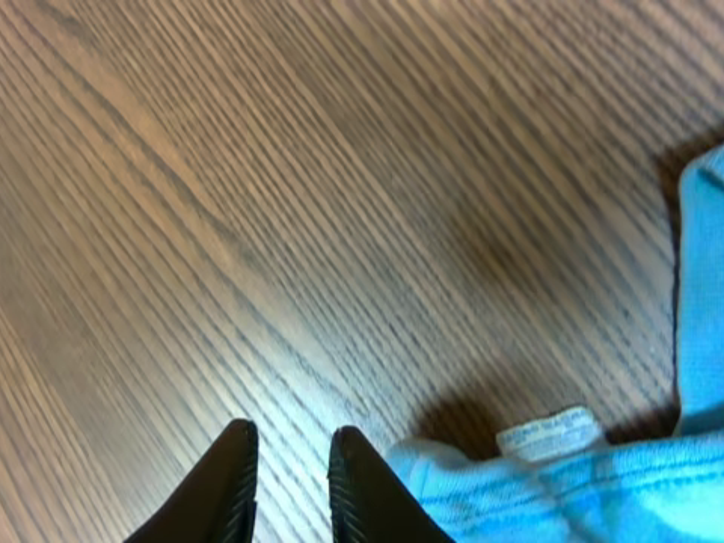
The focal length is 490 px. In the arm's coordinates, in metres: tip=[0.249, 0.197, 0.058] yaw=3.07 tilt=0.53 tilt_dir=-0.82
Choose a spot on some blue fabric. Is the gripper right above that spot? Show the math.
Blue fabric: at (685, 487)
Where the gripper would land: (377, 359)
Offset right in the image ≈ 0.081 m
Offset up in the image ≈ -0.022 m
Image right, in the arm's axes = (cos(yaw), sin(yaw)) = (cos(3.07), sin(3.07)) = (-0.997, 0.072)
Image up, in the arm's axes = (-sin(yaw), cos(yaw)) = (-0.072, -0.997)
Move = offset right × image right + offset up × image up = 0.081 × (-0.997, 0.072) + (-0.022) × (-0.072, -0.997) = (-0.079, 0.028) m
New position = tip + move = (0.249, 0.197) + (-0.079, 0.028) = (0.170, 0.225) m
Distance to move = √((-0.079)² + 0.028²) = 0.084 m
Lined up (within 0.02 m)? 0.084 ≥ 0.02, so no
